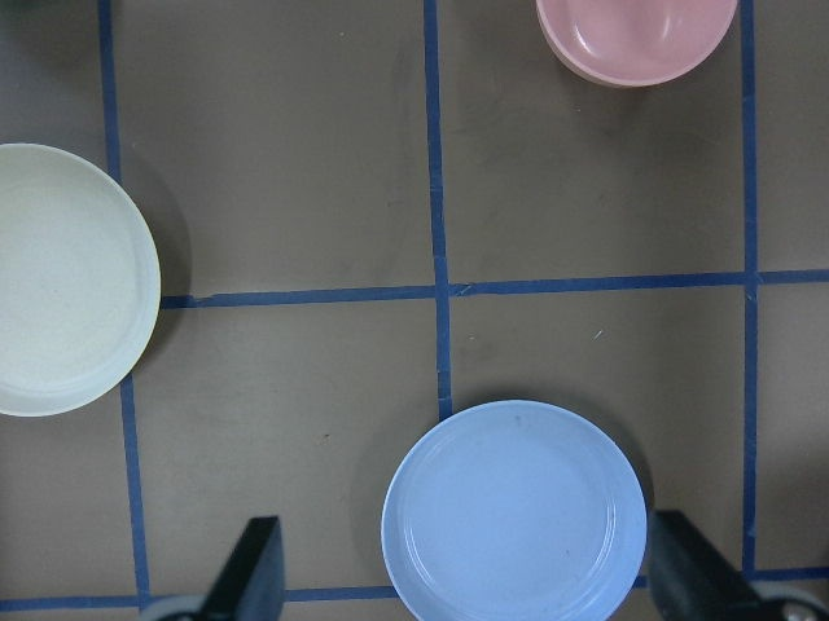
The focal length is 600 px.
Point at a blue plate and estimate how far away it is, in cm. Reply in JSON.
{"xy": [514, 511], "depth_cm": 47.4}
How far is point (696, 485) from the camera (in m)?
0.476
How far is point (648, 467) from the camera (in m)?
0.475
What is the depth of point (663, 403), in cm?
47.1
